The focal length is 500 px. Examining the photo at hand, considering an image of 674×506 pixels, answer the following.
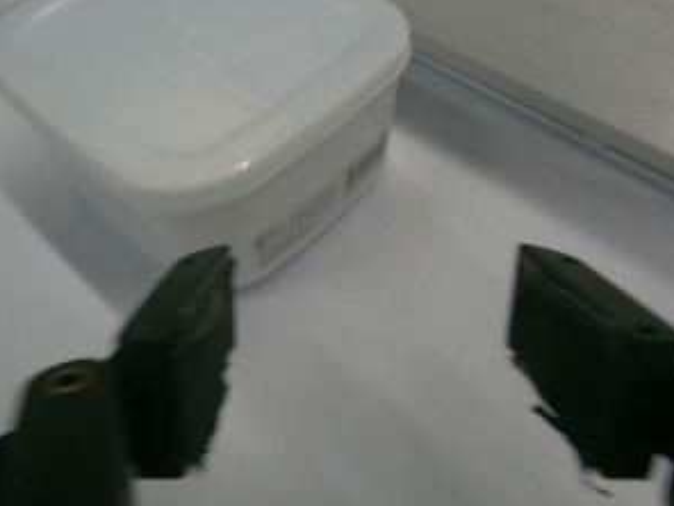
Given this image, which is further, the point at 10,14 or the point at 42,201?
the point at 42,201

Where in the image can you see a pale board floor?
(625, 83)

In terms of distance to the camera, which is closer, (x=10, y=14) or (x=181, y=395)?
(x=181, y=395)

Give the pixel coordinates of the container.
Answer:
(192, 83)

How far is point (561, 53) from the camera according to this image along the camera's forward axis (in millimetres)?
231

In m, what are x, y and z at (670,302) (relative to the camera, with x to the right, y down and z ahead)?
(0.119, 0.018, 0.177)

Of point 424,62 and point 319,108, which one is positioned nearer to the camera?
point 319,108

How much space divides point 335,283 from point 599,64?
160 millimetres

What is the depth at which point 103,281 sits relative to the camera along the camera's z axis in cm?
18.6

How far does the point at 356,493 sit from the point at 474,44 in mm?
201

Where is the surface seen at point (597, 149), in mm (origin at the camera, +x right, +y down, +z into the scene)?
(111, -44, 212)

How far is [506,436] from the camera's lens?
15.3 centimetres

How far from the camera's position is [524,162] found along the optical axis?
21.5 cm

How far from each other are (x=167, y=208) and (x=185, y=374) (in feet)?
0.230

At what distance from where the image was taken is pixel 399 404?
0.159 meters

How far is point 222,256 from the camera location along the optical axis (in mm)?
94

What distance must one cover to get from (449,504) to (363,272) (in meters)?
0.082

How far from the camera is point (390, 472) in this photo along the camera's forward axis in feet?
0.484

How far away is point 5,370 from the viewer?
167 mm
